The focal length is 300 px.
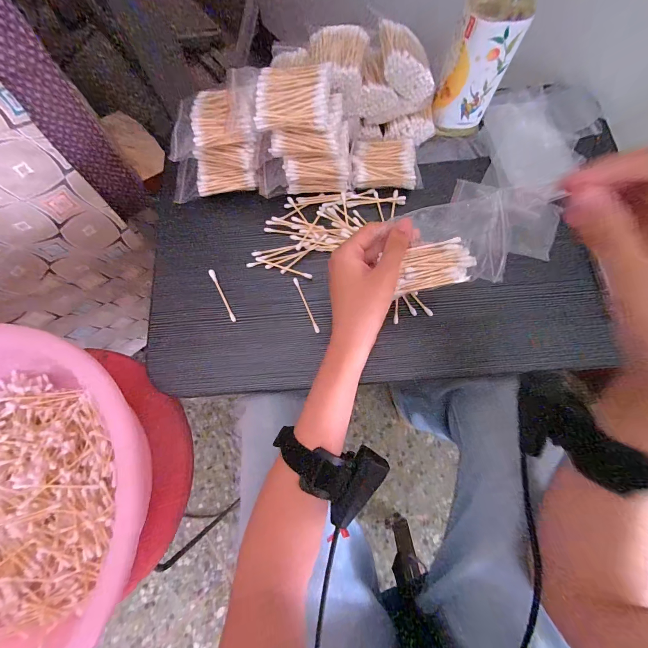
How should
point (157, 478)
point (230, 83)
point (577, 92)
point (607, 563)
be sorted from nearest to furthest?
point (607, 563) → point (230, 83) → point (157, 478) → point (577, 92)

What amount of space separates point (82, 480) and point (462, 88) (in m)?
0.597

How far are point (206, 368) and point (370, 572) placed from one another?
0.314m

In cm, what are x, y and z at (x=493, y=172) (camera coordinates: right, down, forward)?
(20.9, -18.7, 37.0)

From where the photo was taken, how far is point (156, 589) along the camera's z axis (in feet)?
2.237

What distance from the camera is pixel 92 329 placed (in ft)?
2.020

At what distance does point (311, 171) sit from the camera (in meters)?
0.334

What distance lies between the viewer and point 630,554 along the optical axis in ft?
0.722

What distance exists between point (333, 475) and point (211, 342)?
8.56 inches

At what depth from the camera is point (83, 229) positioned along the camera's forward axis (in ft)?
1.372

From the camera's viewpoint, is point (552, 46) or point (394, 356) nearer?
point (394, 356)

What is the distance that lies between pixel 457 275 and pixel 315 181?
0.206m

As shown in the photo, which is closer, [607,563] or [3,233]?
[607,563]

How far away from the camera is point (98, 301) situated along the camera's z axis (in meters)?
0.578

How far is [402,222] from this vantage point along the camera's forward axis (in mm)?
260

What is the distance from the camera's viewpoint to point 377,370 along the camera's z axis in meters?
0.349

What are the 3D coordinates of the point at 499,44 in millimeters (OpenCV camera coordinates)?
(170, -271, 291)

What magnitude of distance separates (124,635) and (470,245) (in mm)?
1034

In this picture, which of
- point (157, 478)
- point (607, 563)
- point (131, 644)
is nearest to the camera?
point (607, 563)

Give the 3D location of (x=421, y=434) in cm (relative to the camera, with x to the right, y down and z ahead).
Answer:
(24.5, 27.8, 75.2)

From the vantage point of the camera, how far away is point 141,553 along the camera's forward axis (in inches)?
12.57

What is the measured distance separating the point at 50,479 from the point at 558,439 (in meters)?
0.482

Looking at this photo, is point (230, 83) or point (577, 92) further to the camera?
point (577, 92)
